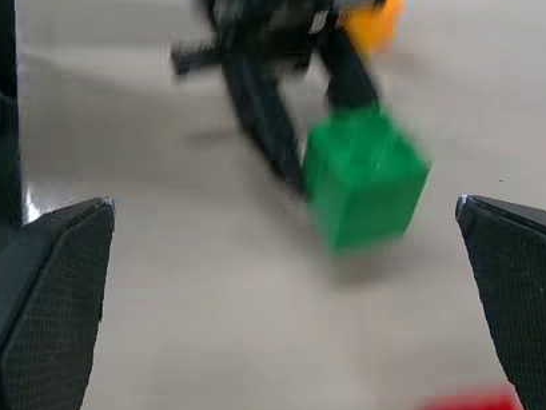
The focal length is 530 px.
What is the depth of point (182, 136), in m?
0.286
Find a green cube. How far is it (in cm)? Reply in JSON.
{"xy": [363, 175], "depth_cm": 19.3}
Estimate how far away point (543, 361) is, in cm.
7.5
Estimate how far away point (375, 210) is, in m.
0.204
